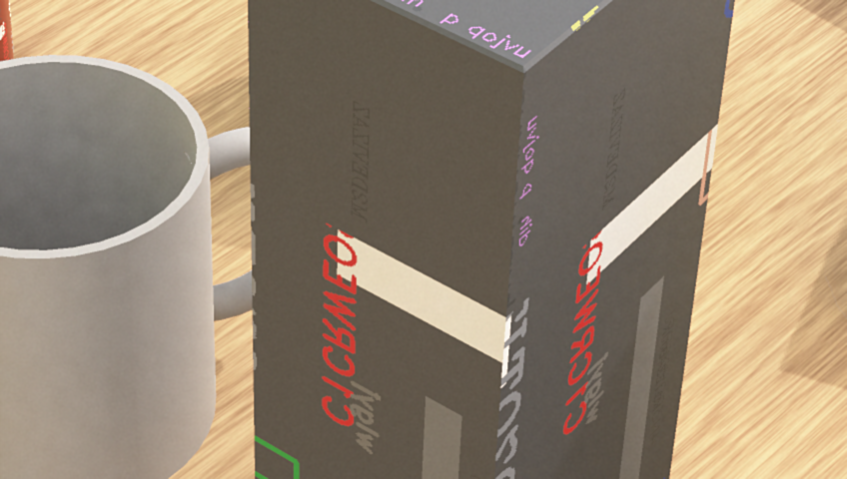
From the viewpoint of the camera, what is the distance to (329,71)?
511mm

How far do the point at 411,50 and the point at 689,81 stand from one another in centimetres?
7.7

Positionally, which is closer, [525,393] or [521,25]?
[521,25]

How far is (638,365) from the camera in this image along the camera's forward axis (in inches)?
23.21

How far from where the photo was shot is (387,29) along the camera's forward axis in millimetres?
494

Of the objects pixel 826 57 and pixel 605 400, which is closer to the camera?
pixel 605 400

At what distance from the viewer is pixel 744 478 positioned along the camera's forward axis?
70.2 centimetres

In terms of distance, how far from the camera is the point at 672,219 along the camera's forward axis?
568mm

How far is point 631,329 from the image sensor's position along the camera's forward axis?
577mm

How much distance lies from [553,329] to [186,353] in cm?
16.1

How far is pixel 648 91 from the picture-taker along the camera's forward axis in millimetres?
528

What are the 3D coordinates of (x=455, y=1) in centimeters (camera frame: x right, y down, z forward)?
(0.6, -4.5, 49.2)

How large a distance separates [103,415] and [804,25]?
305mm

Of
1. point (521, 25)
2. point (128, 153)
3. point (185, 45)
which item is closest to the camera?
point (521, 25)

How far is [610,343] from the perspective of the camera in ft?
1.869

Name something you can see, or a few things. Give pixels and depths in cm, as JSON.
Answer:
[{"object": "mug", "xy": [117, 301], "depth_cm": 64.2}]

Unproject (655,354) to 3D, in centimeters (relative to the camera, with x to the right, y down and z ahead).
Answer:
(5.3, 2.6, 59.6)

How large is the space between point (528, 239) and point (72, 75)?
21.4 cm
